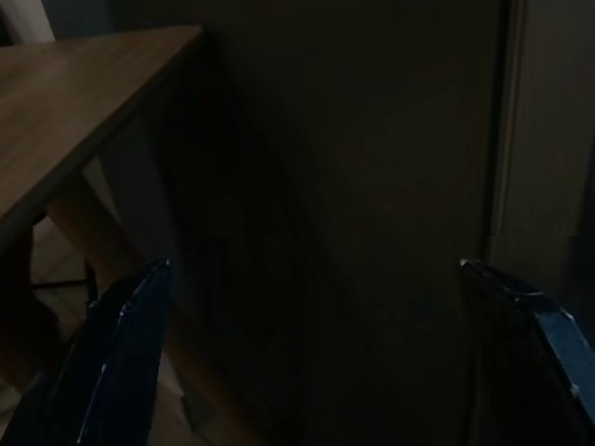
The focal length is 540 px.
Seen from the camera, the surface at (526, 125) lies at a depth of 35 cm.
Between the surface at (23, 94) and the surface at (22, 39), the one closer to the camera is the surface at (23, 94).
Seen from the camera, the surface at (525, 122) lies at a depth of 35 cm.
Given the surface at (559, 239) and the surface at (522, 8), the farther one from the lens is the surface at (559, 239).
